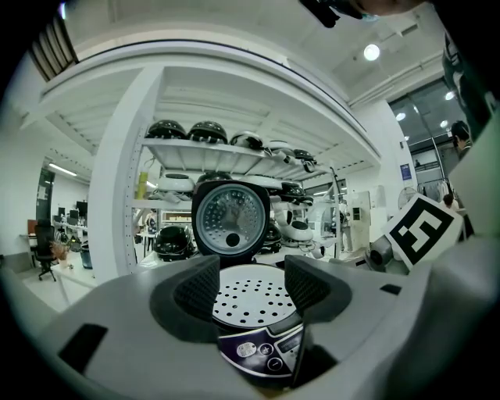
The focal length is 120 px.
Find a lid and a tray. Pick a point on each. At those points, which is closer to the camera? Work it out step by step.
Lid: pixel (230, 219), depth ~ 37.7 cm
Tray: pixel (255, 296), depth ~ 25.2 cm
Compare the depths: 25.2 < 37.7
Closer: tray
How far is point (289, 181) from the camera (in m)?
1.771
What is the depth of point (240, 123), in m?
1.868
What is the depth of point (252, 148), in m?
0.887
